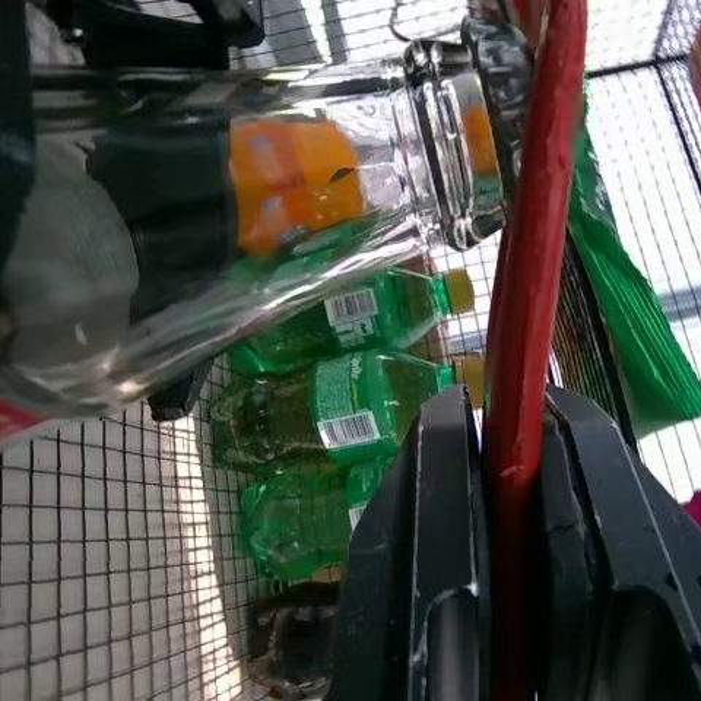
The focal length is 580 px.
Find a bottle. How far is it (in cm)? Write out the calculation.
Pixel: (345, 409)
Opposite edges: (337, 357), (359, 460)
Span in pixels = √((359 − 337)² + (460 − 357)²) = 105 px
Physical span ≈ 6.3 cm
Distance from the camera = focal length × physical span / span in pixels = 580 × 6.3 / 105 = 34.8 cm
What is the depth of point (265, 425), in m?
0.34
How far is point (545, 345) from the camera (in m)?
0.07
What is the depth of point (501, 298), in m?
0.07
